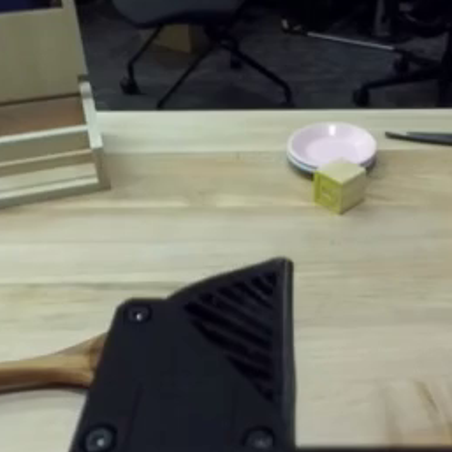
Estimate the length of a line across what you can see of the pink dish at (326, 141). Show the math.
True size ≈ 8.0 cm
Edge pixels: (287, 145), (375, 142)
Size in the image = √((375 - 287)² + (145 - 142)²) = 88 px
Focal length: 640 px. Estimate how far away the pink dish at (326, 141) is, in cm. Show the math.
Distance = focal length × true size / size in the image = 640 × 8.0 / 88 = 58.2 cm
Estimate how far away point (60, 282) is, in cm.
44.8
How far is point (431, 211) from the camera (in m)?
0.52
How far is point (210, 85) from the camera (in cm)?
284.0
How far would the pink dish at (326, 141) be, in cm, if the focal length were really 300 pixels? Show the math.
Distance = focal length × true size / size in the image = 300 × 8.0 / 88 = 27.3 cm
